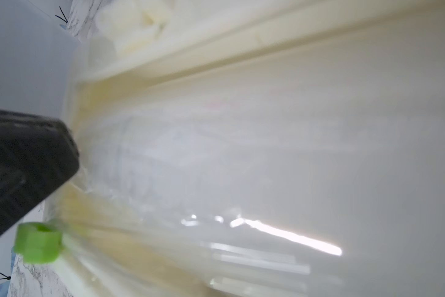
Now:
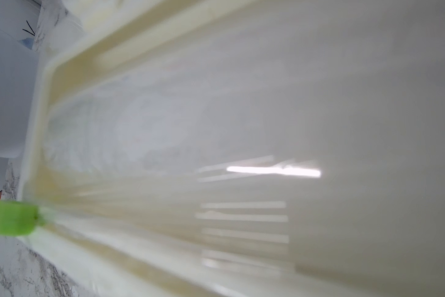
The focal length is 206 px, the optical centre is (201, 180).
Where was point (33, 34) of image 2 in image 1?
[65, 21]
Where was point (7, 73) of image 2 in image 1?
[48, 58]
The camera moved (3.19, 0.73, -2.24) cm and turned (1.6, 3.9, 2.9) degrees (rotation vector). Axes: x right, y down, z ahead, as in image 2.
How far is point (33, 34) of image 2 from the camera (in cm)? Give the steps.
Match in image 1: (65, 21)
Lens distortion: small, but non-square pixels can throw off triangulation
Estimated depth: about 44.6 cm
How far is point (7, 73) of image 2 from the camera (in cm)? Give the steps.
Match in image 1: (48, 58)
Lens distortion: small, but non-square pixels can throw off triangulation
Estimated depth: about 17.7 cm
